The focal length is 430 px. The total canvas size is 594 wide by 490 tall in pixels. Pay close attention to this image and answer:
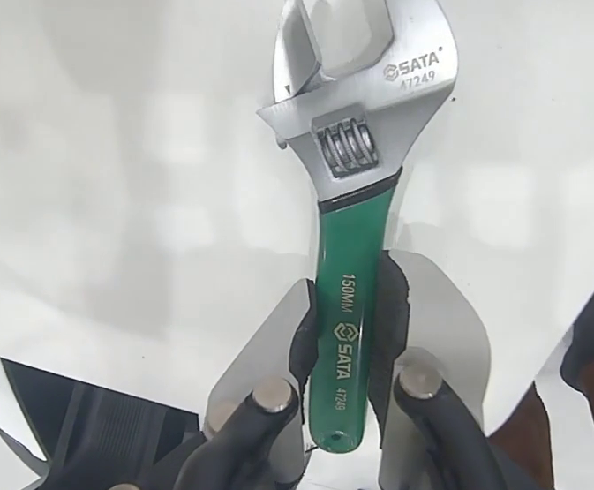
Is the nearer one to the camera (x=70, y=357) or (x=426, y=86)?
(x=426, y=86)

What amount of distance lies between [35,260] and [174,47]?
0.098m

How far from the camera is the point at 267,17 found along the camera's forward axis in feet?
0.340

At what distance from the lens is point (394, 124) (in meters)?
0.095

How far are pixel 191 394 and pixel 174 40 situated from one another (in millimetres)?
132

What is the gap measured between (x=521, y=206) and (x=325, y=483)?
1.190 m

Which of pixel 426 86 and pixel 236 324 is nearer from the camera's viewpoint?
pixel 426 86

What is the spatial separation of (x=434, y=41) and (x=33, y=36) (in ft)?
0.340

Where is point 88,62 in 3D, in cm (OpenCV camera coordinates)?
(-5.5, -4.8, 12.2)

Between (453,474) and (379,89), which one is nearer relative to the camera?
(453,474)

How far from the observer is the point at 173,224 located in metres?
0.139

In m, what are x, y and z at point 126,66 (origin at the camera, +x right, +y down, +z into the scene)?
(-0.044, -0.046, 0.119)

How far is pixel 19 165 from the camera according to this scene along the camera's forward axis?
145mm

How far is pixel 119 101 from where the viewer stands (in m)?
0.125

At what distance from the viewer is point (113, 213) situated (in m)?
0.144

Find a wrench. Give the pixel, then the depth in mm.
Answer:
(363,71), 94 mm

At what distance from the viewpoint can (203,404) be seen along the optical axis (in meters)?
0.181

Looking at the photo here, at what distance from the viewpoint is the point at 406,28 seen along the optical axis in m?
0.092
